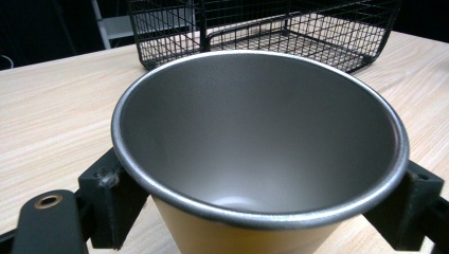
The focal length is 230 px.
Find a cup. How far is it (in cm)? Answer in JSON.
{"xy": [259, 132], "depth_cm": 11.5}
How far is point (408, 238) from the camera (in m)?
0.068
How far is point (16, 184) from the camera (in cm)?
18.5
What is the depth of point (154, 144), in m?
0.085
